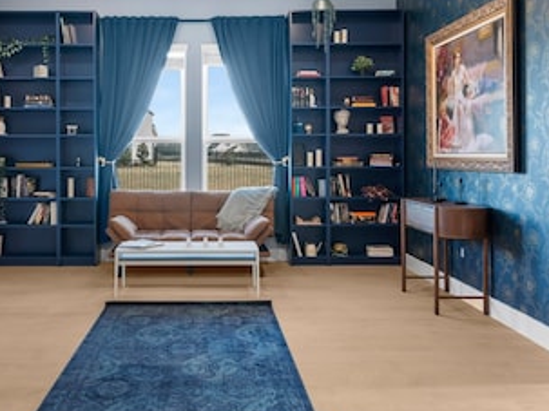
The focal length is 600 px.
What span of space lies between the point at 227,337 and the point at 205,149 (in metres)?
3.14

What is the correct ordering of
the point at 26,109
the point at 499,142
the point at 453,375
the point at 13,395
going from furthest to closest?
the point at 26,109 > the point at 499,142 > the point at 453,375 > the point at 13,395

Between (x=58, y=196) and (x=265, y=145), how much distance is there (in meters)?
2.28

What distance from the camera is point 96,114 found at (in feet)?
20.4

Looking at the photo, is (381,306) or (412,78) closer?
(381,306)

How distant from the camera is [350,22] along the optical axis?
662cm

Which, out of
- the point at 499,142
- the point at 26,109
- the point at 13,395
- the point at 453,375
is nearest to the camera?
the point at 13,395

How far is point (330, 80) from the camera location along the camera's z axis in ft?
21.5

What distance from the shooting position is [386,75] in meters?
6.46

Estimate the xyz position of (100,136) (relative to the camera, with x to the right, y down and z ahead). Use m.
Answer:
(-1.91, -0.76, 6.39)

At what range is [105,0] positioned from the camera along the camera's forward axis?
6.32m

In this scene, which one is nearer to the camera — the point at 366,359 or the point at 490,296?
the point at 366,359

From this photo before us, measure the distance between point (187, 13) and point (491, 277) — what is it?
160 inches

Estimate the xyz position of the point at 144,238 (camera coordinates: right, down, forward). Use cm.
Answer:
(-130, 31, 586)

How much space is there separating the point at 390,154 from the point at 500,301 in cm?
244

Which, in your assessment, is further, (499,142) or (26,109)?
(26,109)

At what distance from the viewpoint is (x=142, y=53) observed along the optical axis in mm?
6337

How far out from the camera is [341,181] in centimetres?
655

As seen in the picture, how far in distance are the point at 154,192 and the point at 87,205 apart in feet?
2.46

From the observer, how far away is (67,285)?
17.7 feet

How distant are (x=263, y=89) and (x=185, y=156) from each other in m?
1.15

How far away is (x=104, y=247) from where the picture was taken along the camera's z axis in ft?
21.4

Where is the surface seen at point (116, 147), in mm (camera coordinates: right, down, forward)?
(-1736, -638, 6417)
